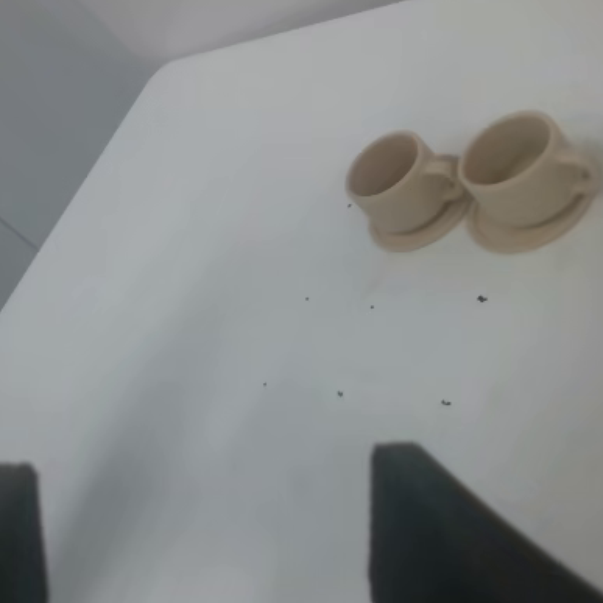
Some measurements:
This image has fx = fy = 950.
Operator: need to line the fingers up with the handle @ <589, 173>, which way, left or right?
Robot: right
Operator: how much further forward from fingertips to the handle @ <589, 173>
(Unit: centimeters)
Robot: 37.2
